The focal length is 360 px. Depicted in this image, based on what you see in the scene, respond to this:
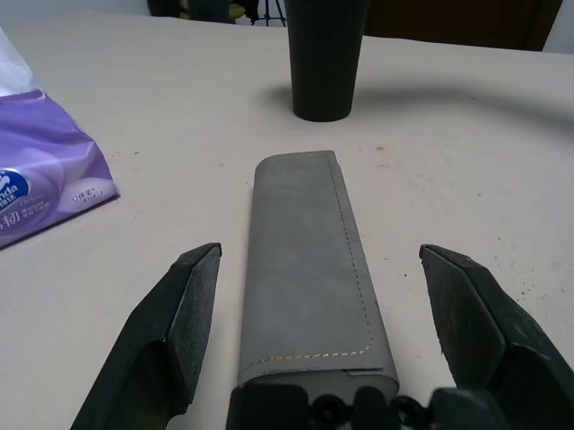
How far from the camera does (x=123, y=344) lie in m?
0.07

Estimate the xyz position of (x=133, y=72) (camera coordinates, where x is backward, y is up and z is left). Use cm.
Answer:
(-49.2, 20.3, 21.6)

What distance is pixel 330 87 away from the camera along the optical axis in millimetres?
320

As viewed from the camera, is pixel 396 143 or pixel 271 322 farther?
pixel 396 143

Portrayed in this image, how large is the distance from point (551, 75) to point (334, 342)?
0.48 meters

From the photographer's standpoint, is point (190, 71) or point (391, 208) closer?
point (391, 208)

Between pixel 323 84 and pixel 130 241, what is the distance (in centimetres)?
21.2

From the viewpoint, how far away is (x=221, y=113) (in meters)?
0.37

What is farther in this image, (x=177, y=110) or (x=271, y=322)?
(x=177, y=110)

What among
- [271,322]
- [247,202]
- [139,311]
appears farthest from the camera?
[247,202]

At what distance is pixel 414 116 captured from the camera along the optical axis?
0.35 metres

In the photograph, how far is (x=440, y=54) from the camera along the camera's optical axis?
20.65 inches

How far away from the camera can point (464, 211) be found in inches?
8.91

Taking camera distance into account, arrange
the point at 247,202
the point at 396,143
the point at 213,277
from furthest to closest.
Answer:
1. the point at 396,143
2. the point at 247,202
3. the point at 213,277

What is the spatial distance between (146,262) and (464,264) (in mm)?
166

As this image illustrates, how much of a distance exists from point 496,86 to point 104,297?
0.45 m

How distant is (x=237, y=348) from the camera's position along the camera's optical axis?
15.5 centimetres

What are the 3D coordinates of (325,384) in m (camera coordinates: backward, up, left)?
(-0.121, -0.058, -0.013)

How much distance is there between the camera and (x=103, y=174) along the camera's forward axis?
0.763 feet

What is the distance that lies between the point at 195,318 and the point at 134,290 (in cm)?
10.8

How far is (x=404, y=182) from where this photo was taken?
10.06 inches

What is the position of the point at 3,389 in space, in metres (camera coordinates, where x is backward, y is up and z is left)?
(-0.144, -0.071, 0.117)

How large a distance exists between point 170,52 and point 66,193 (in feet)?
1.43
